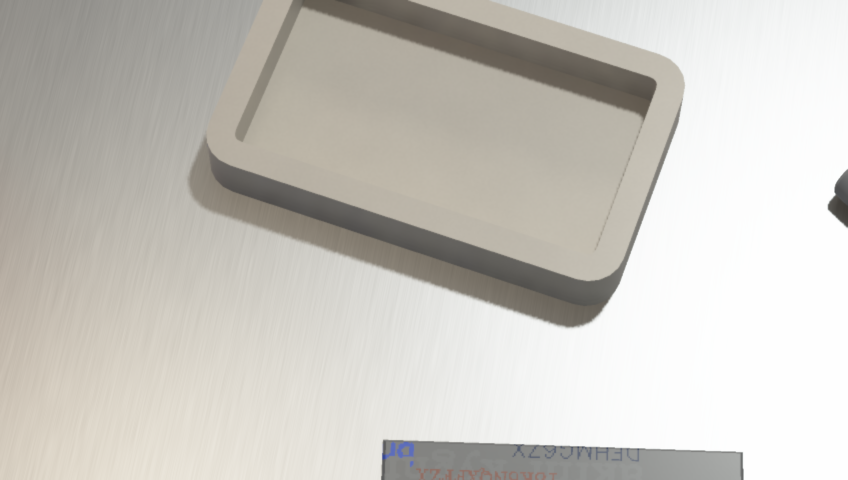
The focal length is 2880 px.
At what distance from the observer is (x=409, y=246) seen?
2.342 feet

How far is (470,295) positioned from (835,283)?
9.0 cm

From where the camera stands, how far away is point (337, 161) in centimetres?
72.3

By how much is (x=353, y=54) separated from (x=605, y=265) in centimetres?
9.0

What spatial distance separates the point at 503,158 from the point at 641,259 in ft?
0.142

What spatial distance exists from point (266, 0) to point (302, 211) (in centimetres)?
5.5

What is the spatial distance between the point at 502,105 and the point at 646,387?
0.273 feet

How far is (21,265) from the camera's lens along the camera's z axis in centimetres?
71.4

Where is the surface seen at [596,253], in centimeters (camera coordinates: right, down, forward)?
(4.2, 0.3, 69.9)

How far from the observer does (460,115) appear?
0.728 m

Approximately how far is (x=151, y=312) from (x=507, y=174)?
0.313 ft

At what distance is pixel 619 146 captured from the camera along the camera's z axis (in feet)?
2.378

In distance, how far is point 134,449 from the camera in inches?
27.28

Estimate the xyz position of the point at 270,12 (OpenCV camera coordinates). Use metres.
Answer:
(-0.039, -0.058, 0.727)

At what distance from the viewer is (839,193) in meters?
0.715

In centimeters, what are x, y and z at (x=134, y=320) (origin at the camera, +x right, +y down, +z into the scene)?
(-7.1, 2.0, 70.7)

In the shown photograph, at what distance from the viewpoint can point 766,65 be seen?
738 millimetres

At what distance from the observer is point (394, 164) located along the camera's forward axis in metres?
0.722
